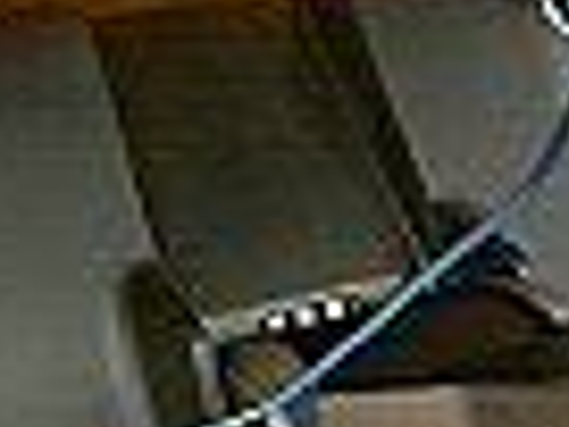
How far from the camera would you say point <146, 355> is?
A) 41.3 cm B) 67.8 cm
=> A)
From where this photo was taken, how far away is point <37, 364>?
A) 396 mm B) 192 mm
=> A)
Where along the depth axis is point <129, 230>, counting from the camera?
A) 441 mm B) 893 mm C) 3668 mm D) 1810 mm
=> A)
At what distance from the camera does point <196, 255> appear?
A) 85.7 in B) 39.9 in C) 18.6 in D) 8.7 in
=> C)
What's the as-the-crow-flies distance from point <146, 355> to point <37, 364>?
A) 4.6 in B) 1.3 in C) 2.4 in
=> C)
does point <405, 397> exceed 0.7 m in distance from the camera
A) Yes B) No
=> B)
